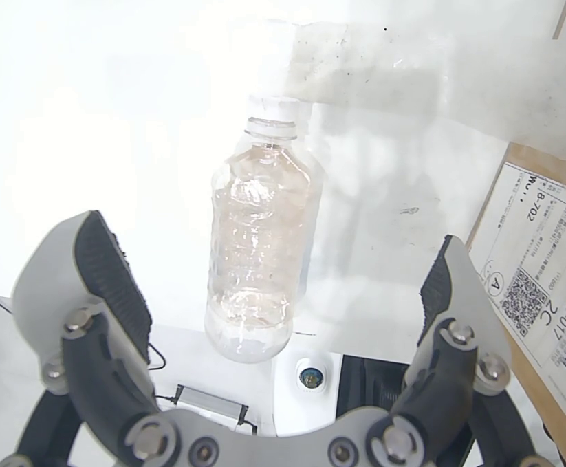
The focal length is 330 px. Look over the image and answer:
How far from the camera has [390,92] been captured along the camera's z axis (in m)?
0.203

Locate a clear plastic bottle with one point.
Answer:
(263,185)

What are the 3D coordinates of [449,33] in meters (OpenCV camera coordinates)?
(0.098, -0.117, 0.185)

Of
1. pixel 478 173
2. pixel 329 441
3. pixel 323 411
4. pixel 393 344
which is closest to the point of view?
pixel 329 441

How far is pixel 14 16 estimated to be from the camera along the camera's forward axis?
204mm

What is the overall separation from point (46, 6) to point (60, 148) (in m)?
0.098

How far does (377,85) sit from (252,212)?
0.112 metres

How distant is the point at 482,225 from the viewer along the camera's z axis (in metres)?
0.228

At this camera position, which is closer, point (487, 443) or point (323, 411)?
point (487, 443)

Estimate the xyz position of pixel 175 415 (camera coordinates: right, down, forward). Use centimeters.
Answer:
(-2.1, 3.5, 6.3)

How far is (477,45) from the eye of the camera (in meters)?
0.186

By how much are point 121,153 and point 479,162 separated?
255mm

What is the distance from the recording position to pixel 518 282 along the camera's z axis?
182 millimetres

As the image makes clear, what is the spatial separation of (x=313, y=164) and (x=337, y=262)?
81 millimetres

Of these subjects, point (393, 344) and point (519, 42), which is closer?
point (519, 42)

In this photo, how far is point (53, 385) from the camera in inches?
2.86

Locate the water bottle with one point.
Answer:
(260, 240)

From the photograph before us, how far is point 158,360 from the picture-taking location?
122.0cm

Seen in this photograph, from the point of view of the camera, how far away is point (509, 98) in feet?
0.632
